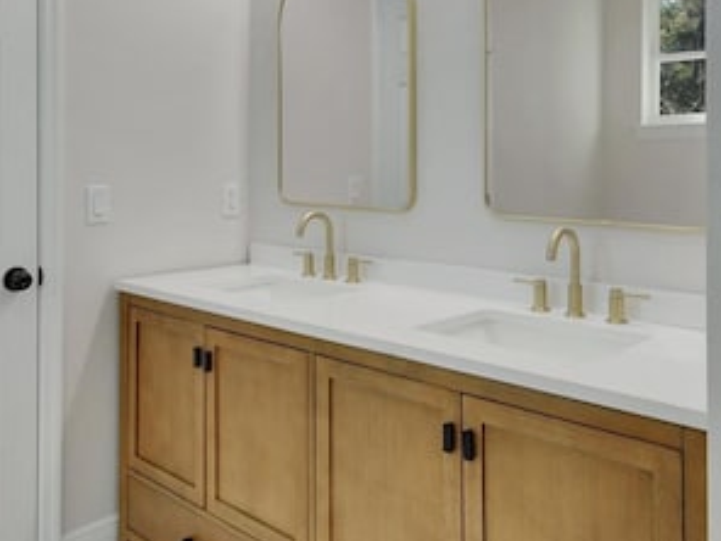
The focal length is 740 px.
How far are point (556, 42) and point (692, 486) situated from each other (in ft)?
3.66

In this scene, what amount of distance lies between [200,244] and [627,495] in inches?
67.5

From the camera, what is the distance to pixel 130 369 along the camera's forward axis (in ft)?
7.67

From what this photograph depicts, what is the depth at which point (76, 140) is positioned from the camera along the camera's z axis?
7.26 feet

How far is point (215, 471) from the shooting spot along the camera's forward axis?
203cm

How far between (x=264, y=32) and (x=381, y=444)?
5.22 feet

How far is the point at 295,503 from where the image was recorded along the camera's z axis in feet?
5.93

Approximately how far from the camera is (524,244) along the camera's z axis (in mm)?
1931

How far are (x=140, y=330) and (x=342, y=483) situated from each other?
3.01 ft

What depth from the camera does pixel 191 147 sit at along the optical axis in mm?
2496

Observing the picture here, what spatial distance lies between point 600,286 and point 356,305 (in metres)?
0.61

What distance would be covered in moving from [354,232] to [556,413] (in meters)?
1.18

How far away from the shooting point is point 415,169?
2.15 meters

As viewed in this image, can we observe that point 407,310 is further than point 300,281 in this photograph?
No

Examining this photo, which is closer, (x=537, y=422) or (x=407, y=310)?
(x=537, y=422)

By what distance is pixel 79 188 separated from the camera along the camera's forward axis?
224 centimetres

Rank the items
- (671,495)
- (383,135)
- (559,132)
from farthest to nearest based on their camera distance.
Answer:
(383,135) → (559,132) → (671,495)

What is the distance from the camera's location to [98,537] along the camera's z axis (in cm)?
241

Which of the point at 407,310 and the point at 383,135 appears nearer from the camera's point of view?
the point at 407,310

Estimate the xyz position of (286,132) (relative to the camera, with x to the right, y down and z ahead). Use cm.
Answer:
(-25, -48, 253)

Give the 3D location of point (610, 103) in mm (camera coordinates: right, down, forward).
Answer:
(598, -400, 1720)

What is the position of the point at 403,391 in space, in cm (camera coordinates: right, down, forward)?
(9, 24, 154)

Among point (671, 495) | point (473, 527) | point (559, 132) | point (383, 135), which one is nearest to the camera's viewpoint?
point (671, 495)
